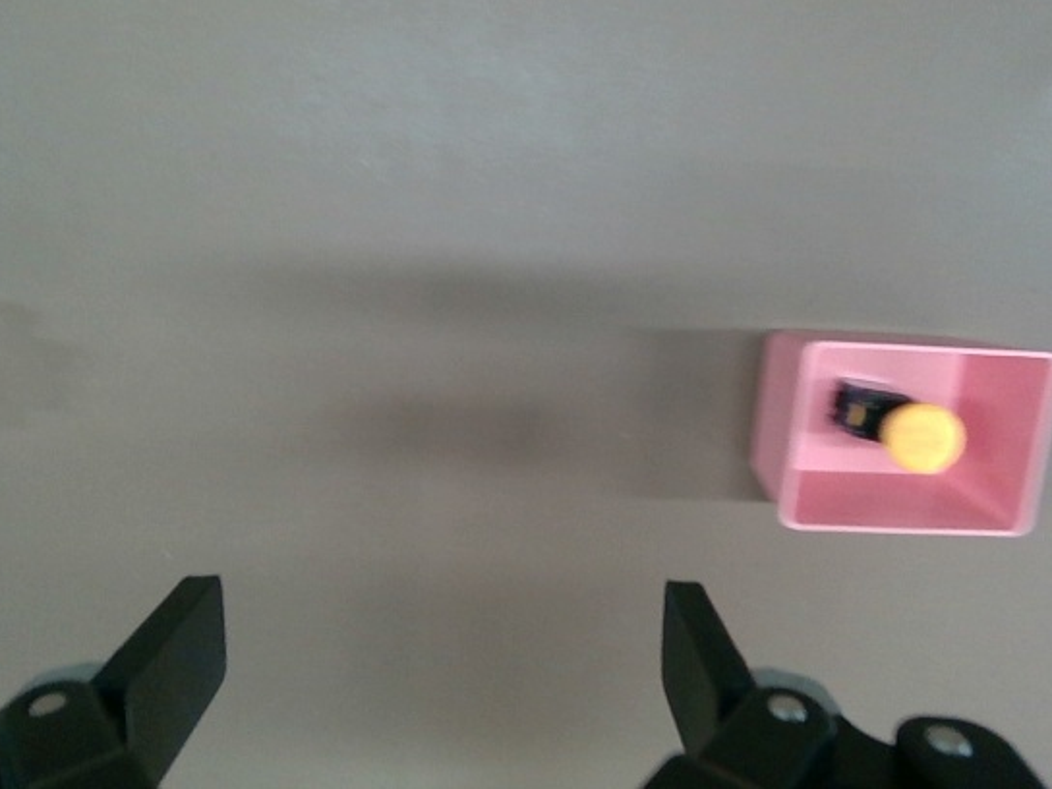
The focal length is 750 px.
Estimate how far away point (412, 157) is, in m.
0.439
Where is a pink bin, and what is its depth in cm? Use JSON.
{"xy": [832, 480], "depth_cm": 47.4}
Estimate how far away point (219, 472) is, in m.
0.471
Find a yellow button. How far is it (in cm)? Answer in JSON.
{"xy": [923, 436], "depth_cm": 39.9}
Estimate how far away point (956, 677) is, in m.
0.522
